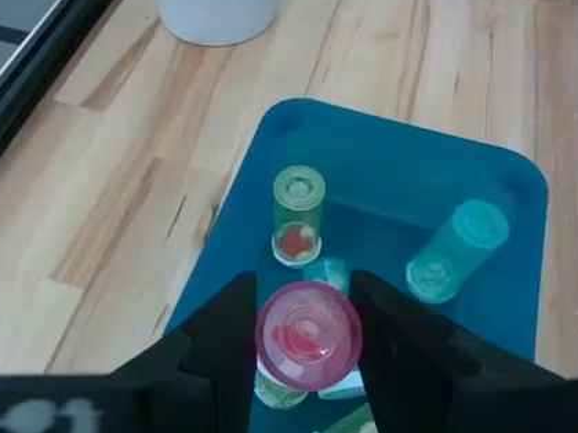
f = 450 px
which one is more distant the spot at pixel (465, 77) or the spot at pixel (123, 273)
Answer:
The spot at pixel (465, 77)
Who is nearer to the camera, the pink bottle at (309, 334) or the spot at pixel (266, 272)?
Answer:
The pink bottle at (309, 334)
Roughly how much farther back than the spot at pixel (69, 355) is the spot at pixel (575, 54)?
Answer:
Approximately 0.108 m
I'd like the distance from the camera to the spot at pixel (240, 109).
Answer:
Approximately 0.298 m
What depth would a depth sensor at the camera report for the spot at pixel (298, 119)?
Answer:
Approximately 0.214 m
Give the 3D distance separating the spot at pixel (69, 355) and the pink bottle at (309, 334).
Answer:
Approximately 0.174 m
